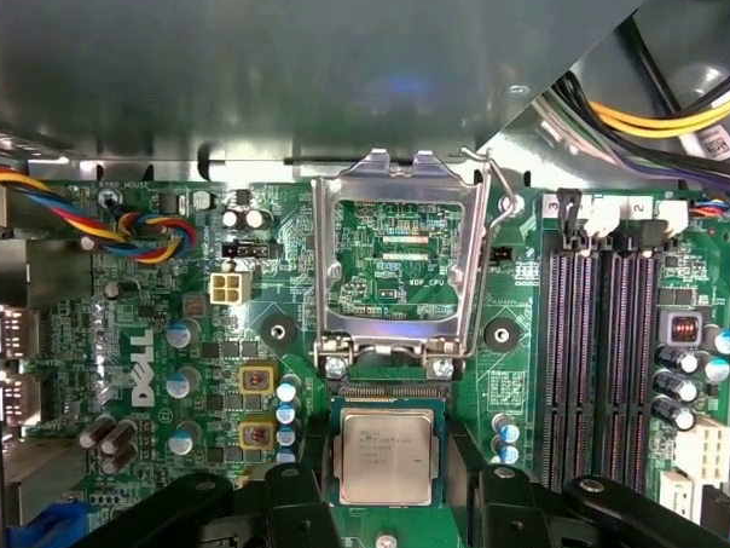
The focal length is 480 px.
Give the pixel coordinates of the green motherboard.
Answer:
(163,269)

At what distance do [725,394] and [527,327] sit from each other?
0.247 feet

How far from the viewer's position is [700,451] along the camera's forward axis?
0.151 meters

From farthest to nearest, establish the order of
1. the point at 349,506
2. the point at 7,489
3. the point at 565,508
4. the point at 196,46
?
the point at 349,506 → the point at 7,489 → the point at 565,508 → the point at 196,46

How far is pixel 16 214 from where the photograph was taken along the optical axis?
0.137 meters

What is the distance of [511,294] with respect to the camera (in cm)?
16.0

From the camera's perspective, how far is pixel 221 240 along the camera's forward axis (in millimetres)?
159

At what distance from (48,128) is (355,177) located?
8.1cm

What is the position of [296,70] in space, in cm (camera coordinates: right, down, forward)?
(-1.2, -3.5, 8.4)

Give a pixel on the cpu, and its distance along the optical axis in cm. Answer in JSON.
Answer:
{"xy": [384, 456], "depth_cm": 15.4}

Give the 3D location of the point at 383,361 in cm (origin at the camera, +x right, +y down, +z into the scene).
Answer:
(0.6, 2.9, 16.0)

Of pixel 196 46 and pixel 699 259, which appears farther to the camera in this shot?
pixel 699 259

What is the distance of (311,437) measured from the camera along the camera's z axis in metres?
0.142

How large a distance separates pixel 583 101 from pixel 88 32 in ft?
0.410

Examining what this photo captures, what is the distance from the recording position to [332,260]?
14.4 centimetres

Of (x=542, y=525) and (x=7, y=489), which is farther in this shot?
(x=7, y=489)

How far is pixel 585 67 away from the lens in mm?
167

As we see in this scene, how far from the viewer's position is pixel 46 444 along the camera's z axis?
6.12 inches

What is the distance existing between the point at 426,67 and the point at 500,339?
10.4 cm
